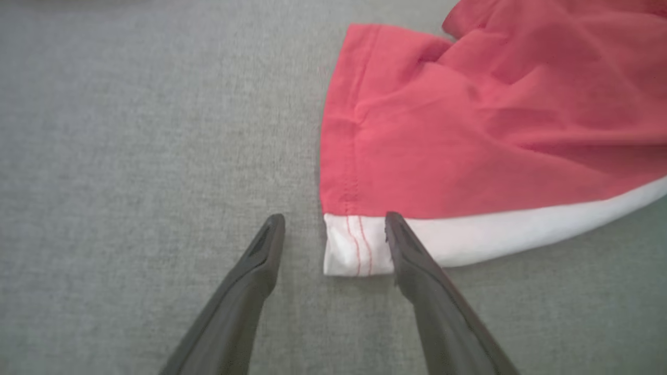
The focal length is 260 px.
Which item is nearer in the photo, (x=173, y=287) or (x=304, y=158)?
(x=173, y=287)

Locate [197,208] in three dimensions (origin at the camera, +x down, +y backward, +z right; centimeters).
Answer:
(0.4, -10.3, -5.5)

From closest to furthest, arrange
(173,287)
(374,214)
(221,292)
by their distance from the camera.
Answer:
(221,292) → (173,287) → (374,214)

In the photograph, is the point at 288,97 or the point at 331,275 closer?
the point at 331,275

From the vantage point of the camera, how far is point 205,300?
92mm

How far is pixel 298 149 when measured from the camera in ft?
0.40

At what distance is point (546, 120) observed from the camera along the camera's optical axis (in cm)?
13.7

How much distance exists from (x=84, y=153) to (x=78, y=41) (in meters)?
0.08

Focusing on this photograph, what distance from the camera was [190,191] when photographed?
0.343 feet

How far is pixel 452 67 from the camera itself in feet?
0.49

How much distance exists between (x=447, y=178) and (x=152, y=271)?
12.8cm

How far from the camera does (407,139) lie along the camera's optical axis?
0.12m

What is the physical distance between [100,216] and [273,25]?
0.15 metres

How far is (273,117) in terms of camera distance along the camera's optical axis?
12.8 centimetres

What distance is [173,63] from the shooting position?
5.18 inches

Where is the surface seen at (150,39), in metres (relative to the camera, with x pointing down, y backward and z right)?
(-0.089, -0.137, -0.102)

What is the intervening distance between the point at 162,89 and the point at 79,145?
0.04 m

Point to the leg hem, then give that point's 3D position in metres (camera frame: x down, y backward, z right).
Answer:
[354, 245], at (0.019, -0.105, 0.009)
